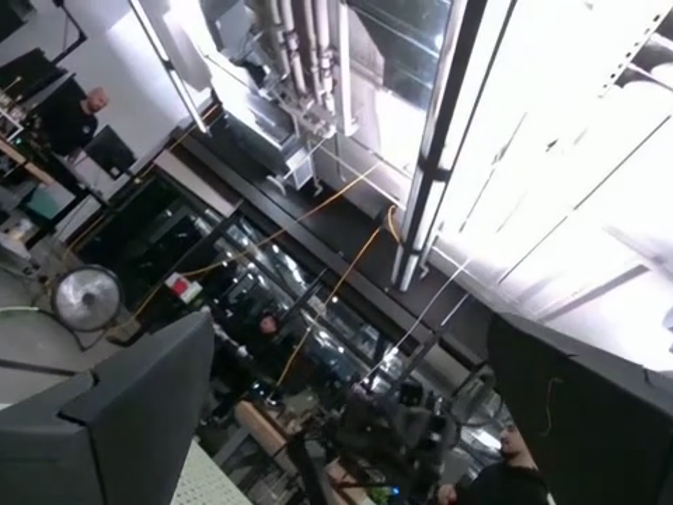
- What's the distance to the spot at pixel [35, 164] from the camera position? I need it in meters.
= 3.43
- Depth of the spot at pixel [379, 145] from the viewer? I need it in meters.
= 4.15
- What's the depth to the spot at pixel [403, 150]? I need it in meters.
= 3.95
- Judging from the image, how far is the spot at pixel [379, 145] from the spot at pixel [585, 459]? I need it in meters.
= 4.21
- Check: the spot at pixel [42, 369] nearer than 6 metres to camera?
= Yes.
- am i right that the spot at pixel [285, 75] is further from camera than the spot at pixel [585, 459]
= Yes.
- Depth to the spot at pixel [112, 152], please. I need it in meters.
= 4.51
